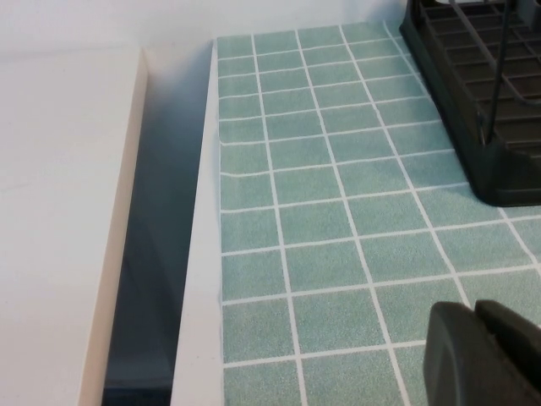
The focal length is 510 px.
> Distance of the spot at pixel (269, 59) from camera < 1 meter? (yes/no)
yes
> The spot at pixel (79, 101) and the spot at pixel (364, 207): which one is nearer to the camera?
the spot at pixel (364, 207)
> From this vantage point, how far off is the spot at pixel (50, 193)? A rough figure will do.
0.44 meters
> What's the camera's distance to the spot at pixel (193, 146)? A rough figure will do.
0.73 meters
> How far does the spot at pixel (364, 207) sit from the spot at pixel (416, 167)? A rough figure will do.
0.07 meters
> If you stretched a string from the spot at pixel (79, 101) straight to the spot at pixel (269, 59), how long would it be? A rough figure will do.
0.21 meters
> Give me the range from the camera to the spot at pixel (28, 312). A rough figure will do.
0.35 meters
